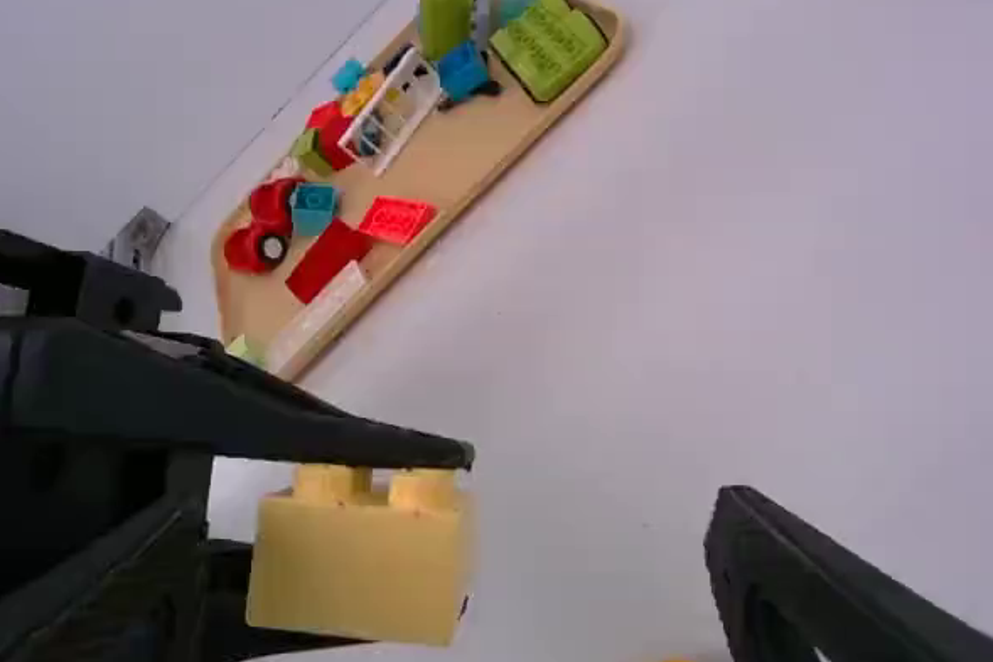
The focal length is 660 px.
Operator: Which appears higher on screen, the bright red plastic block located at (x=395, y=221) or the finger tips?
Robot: the bright red plastic block located at (x=395, y=221)
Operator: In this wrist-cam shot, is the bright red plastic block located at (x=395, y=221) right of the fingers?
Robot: no
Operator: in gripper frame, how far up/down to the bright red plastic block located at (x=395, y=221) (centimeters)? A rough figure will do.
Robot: down by 9 centimeters
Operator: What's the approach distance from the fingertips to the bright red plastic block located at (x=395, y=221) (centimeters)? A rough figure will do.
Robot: 37 centimeters
